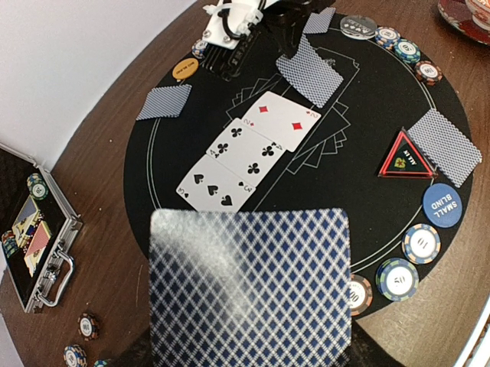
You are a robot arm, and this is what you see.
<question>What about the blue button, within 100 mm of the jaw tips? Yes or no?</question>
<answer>No.</answer>
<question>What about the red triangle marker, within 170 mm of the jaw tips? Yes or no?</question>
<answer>No.</answer>
